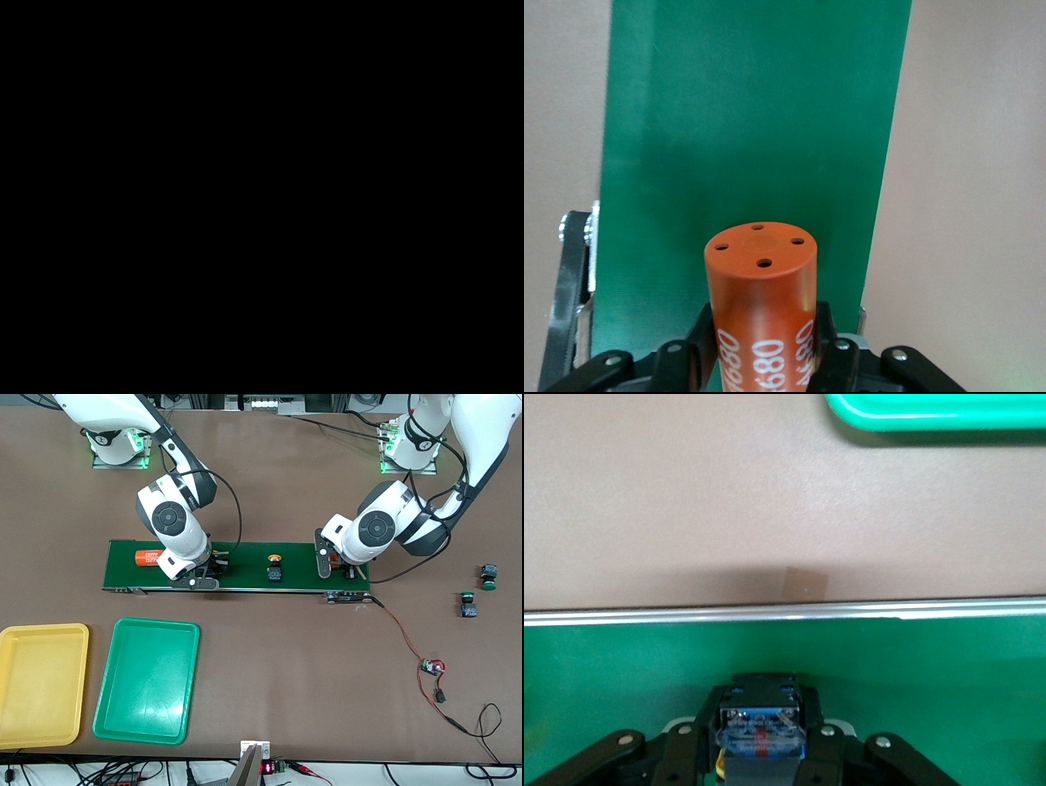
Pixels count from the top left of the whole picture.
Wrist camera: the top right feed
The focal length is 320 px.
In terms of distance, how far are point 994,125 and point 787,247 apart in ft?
0.831

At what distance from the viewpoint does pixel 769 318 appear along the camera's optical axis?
118mm

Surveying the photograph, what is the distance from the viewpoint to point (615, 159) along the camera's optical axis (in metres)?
0.152

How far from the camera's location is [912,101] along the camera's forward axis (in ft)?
0.851

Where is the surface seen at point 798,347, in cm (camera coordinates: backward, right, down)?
(-12.8, 0.4, 6.1)

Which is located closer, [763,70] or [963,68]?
[763,70]

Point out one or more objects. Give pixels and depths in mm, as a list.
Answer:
- cylinder [761, 310]: 116 mm

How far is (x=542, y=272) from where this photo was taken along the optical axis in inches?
8.44

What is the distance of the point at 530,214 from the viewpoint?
0.207 meters

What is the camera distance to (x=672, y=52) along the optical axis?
149 mm

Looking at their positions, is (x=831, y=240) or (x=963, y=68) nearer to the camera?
(x=831, y=240)

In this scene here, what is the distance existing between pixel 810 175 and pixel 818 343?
8.6cm

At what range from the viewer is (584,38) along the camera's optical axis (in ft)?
0.655

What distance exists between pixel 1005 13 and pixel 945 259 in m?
0.218

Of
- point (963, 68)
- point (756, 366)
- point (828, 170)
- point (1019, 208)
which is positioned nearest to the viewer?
point (756, 366)

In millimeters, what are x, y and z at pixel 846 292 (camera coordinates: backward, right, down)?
(-190, 36, 56)

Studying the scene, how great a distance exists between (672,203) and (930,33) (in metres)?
0.240

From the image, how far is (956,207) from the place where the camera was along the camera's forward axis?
28.5 cm
